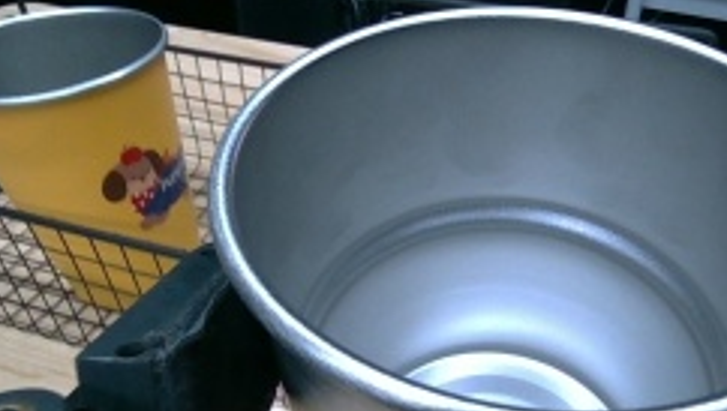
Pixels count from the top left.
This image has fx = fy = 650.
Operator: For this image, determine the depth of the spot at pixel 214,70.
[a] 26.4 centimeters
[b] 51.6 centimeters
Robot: b
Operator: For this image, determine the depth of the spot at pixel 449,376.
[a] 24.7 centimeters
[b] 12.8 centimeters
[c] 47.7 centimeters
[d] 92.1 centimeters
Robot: b
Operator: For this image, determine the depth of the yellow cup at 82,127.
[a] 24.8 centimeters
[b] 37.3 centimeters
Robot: a
